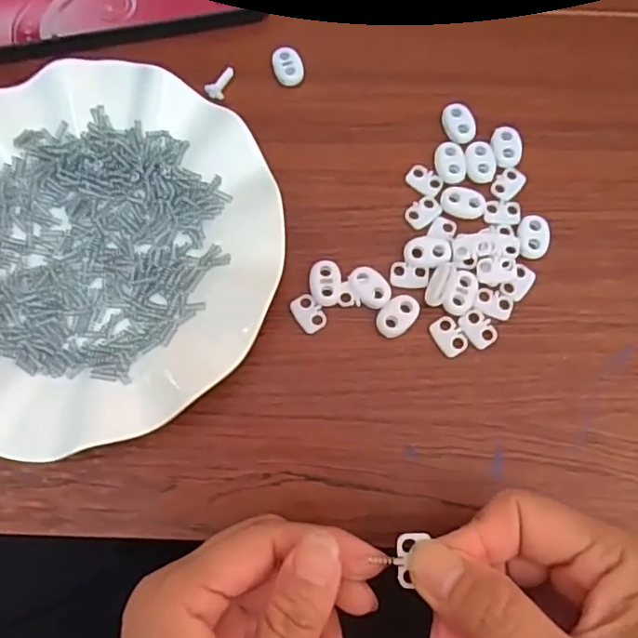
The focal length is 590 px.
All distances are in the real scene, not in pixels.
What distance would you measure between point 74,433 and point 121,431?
19 millimetres

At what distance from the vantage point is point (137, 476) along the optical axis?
0.860 ft

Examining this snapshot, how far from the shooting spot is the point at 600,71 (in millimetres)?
327

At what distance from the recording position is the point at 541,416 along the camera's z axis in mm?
270

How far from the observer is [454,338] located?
27.8 centimetres

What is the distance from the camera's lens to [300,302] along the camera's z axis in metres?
0.283

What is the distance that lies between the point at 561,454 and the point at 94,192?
0.839 ft

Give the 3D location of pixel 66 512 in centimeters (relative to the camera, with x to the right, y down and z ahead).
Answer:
(-11.1, 8.5, 25.8)

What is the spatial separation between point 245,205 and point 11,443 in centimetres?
14.6

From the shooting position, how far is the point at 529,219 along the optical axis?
293mm

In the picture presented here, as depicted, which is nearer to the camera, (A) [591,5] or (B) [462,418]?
(B) [462,418]

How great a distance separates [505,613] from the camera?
0.179 meters

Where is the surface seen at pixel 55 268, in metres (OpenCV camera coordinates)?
(-0.127, -0.024, 0.282)

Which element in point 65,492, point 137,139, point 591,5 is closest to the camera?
point 65,492

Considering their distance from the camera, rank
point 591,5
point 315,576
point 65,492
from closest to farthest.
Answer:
point 315,576, point 65,492, point 591,5

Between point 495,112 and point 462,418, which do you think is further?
point 495,112

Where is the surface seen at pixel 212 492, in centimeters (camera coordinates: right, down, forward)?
(-4.7, 7.7, 26.0)

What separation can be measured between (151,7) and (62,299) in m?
0.174

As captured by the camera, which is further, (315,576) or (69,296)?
(69,296)

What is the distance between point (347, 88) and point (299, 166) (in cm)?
5.5

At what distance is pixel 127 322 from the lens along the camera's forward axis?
0.276 metres

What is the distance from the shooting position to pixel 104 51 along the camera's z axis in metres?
0.319

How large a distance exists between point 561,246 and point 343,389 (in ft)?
0.431
